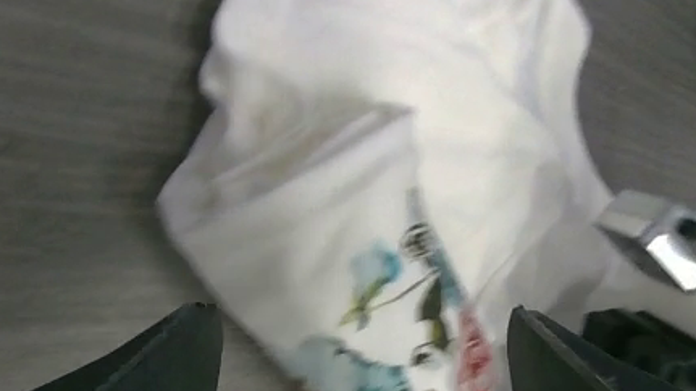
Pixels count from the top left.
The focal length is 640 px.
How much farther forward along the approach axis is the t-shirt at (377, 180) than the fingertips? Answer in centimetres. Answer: Still 6.1 centimetres.
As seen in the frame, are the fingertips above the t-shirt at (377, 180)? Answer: No.
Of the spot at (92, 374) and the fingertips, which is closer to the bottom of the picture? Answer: The spot at (92, 374) is nearer the bottom of the picture than the fingertips.
